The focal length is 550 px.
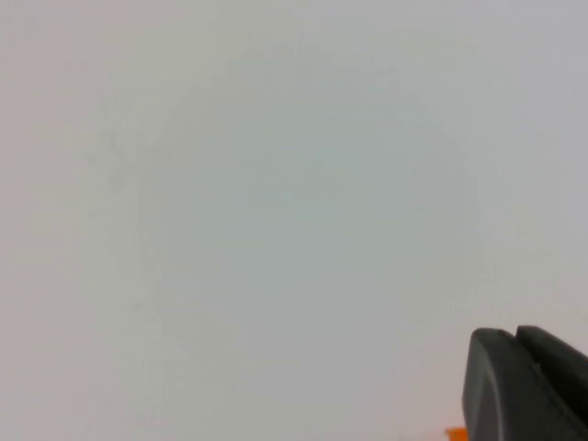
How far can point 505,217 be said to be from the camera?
630 millimetres

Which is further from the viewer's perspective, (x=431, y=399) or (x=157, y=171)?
(x=431, y=399)

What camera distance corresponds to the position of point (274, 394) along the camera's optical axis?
0.608 metres

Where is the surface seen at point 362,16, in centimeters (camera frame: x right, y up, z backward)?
(7.2, 21.6, -56.8)

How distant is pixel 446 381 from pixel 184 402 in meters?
0.296

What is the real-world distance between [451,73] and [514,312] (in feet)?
0.928

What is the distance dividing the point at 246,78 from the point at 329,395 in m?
0.353

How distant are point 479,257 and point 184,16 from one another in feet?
1.347

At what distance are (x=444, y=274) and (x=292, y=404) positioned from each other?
0.738 ft

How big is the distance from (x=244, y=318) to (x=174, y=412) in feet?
0.398

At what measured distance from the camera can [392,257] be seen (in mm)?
626

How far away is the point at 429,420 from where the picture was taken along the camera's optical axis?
63.9cm

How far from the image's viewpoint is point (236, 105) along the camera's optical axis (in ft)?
1.846

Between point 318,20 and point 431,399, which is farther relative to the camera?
point 431,399

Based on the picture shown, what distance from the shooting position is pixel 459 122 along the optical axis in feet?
1.954

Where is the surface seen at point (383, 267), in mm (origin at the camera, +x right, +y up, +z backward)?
(104, -43, -626)

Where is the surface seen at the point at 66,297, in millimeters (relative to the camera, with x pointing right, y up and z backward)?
(-228, -69, -566)

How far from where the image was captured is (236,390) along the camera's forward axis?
0.601 meters

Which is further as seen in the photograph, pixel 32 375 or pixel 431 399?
pixel 431 399

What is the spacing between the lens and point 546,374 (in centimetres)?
9.1

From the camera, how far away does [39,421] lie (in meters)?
0.562
